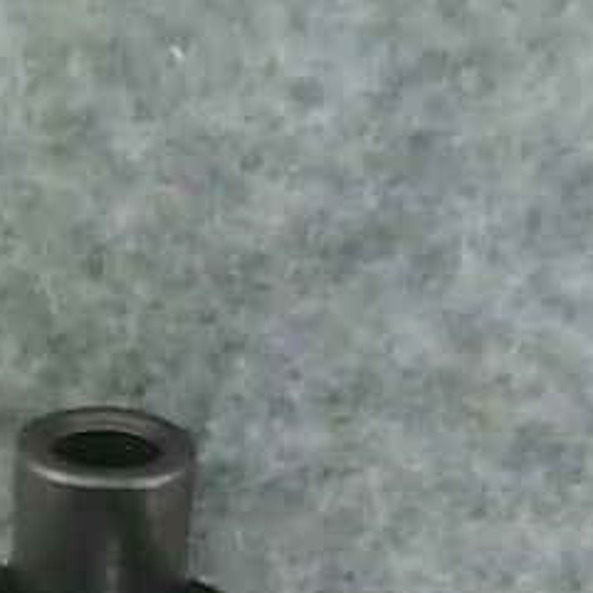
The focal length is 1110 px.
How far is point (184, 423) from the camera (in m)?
0.132
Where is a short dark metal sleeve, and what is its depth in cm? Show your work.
Pixel: (100, 544)
Edges: (15, 582), (185, 592)
Apparent span = sqrt((185 - 15)^2 + (592 - 582)^2) = 170 px
True span: about 1.8 cm
Distance from the camera = focal length * true span / apparent span = 1110 * 1.8 / 170 = 11.8 cm
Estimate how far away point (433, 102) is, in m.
0.123
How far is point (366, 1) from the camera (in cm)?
12.1
